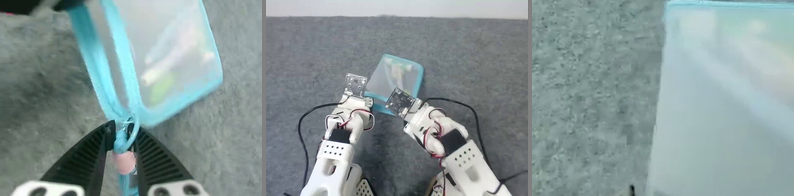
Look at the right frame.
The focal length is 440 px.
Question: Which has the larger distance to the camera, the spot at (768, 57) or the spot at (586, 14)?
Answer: spot at (586, 14)

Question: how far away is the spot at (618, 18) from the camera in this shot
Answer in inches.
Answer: 11.5

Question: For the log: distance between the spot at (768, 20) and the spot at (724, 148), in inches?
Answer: 3.6

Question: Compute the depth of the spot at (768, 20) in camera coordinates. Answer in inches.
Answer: 10.3

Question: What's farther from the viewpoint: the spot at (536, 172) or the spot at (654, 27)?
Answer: spot at (654, 27)

